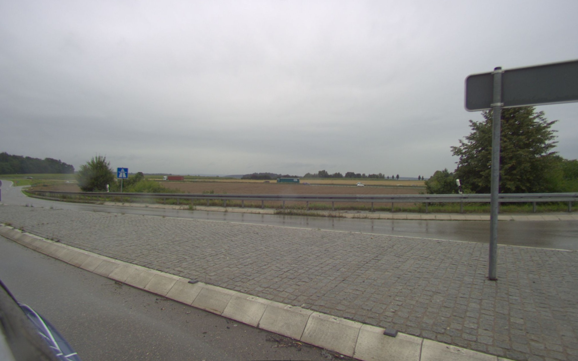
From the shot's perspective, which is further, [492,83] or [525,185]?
[525,185]

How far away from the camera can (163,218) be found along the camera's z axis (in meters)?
10.5

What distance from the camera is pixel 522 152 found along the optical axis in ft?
47.1

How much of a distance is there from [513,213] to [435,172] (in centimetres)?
903

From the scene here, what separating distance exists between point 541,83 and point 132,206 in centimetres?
2140

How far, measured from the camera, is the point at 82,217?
11.0 m

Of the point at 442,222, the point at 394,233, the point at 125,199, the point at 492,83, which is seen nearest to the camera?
the point at 492,83

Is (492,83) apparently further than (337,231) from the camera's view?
No

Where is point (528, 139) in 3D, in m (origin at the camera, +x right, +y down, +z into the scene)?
(12.67, -2.02, 15.58)

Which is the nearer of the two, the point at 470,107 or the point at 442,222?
the point at 470,107

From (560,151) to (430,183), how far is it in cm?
658

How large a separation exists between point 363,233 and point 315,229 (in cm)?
218

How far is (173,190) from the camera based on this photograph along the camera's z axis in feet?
95.4

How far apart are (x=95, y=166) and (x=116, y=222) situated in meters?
33.5

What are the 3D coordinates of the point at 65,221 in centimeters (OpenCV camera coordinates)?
(-716, 134, 983)

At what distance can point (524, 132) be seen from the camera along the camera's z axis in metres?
15.3

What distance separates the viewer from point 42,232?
783 cm

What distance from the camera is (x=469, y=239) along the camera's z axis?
452 inches

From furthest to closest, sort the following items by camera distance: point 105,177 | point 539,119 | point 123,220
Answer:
point 105,177 → point 539,119 → point 123,220

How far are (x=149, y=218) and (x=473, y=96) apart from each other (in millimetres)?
10142

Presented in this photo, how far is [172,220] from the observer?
9892 mm

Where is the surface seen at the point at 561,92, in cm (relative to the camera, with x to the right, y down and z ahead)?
(312, -96, 338)

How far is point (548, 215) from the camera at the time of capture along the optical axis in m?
10.6
